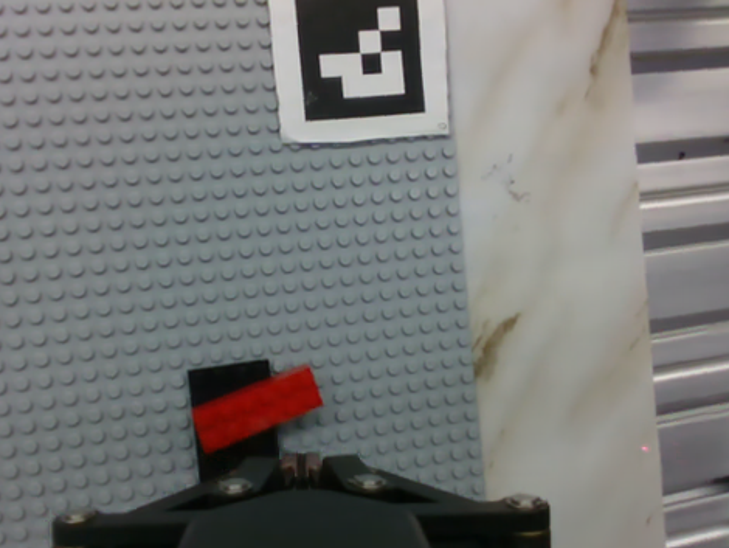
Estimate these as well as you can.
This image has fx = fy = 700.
Question: is the red block at (273, 401) thinner than 3.4 centimetres across
Yes or no?
Answer: yes

Question: Looking at this photo, what's the depth of the baseplate at (84, 241)? Use cm. Reply in plain English.
Answer: About 26.4 centimetres from the camera.

Question: Depth to the red block at (273, 401), please. Use cm. Reply in plain English.
Answer: 26.9 centimetres from the camera.

Question: Need depth of the black-and-white corner marker at (360, 62) from the camera. Use cm. Reply in plain English.
Answer: It's roughly 28.0 centimetres from the lens.

Question: How long is the red block at (273, 401) physically? Use cm. Reply in plain English.
Answer: Probably 4.8 centimetres.

